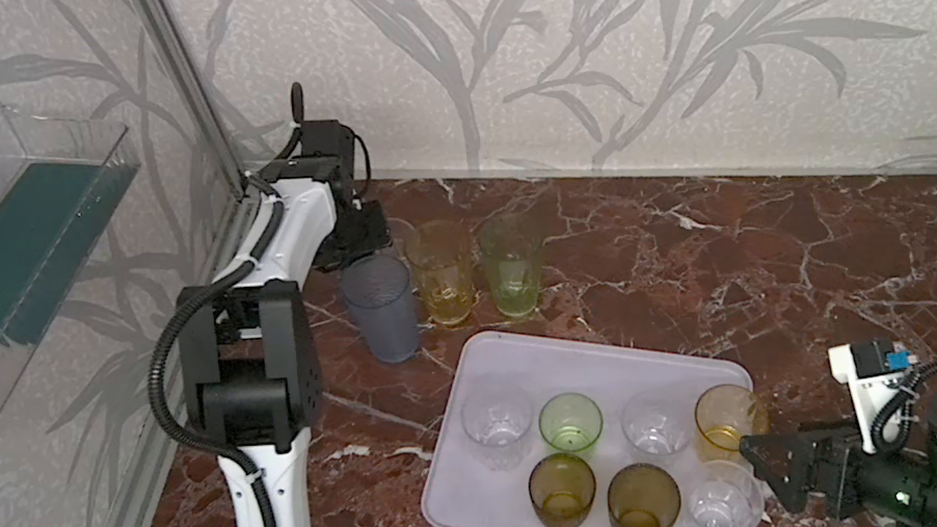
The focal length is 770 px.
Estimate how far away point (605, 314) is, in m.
1.074
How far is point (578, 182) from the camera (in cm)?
124.6
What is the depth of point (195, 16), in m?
1.048
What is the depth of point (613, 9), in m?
1.060
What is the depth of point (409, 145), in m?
1.239
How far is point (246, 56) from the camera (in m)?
1.103
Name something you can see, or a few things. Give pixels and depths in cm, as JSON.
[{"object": "small yellow cup", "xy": [719, 424], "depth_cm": 92.9}, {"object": "small green cup", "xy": [568, 421], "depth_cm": 93.0}, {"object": "clear cup", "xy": [656, 428], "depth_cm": 95.5}, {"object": "clear faceted cup", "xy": [498, 422], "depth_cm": 95.2}, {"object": "tall yellow plastic cup", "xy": [449, 275], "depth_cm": 100.3}, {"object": "tall green plastic cup", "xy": [514, 267], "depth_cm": 100.3}]
